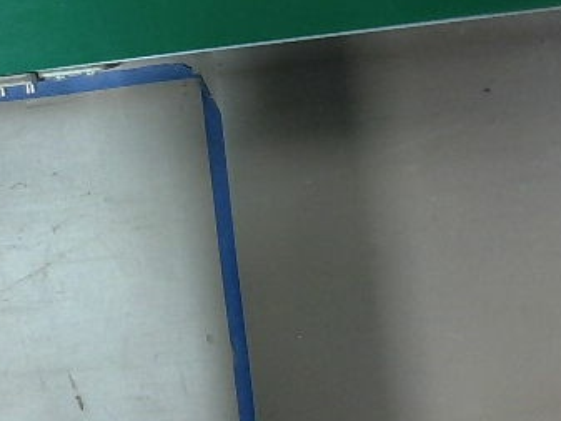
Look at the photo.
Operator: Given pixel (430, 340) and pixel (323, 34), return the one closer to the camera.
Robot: pixel (323, 34)
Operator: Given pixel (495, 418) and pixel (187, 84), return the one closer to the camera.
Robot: pixel (187, 84)
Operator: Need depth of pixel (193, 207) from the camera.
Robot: 45.7 cm
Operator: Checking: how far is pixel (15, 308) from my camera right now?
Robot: 45.5 cm
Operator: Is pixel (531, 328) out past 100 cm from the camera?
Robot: no
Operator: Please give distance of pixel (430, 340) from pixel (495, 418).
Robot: 6.8 cm
